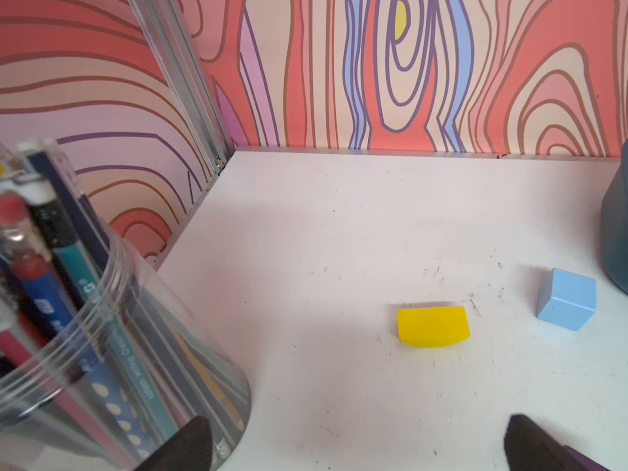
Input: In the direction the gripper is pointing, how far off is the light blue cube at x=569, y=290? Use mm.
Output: 131 mm ahead.
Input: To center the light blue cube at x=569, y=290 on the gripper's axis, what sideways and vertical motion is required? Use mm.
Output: It's 157 mm right and 31 mm down in the gripper's frame.
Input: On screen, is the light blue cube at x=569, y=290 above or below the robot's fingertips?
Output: The light blue cube at x=569, y=290 appears above the robot's fingertips in the photo.
